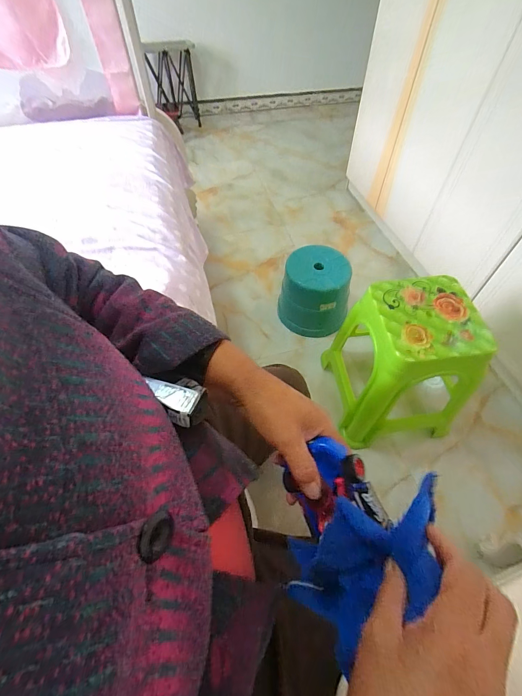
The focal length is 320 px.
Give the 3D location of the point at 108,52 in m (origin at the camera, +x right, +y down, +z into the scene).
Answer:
(-0.498, -0.985, 1.022)

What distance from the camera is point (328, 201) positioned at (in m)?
1.76

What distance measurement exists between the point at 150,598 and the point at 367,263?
161.2 centimetres

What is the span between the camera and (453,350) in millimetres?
718

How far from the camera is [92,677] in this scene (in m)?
0.13

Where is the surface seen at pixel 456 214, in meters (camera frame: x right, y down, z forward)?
(0.882, -0.605, 1.320)

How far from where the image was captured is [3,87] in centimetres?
103.3

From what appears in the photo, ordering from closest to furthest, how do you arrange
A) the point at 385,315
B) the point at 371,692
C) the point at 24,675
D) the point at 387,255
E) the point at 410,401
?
the point at 24,675 → the point at 371,692 → the point at 385,315 → the point at 410,401 → the point at 387,255

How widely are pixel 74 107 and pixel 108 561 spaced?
144.3 cm

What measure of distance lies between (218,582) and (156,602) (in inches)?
3.50

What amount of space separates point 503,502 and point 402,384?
529mm

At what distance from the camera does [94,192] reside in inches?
35.71

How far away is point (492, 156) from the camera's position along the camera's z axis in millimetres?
1143

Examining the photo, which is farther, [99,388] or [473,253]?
[473,253]

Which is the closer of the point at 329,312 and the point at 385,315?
the point at 385,315

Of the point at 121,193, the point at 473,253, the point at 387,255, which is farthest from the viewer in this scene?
the point at 387,255

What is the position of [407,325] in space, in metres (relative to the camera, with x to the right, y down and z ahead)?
(0.370, -0.063, 0.760)

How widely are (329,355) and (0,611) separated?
103.5 centimetres

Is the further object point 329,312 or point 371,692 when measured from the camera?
point 329,312

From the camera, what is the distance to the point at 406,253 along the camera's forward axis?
4.990 feet

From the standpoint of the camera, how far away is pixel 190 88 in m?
2.13

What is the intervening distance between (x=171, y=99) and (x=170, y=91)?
0.07 meters

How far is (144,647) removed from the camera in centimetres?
16.0
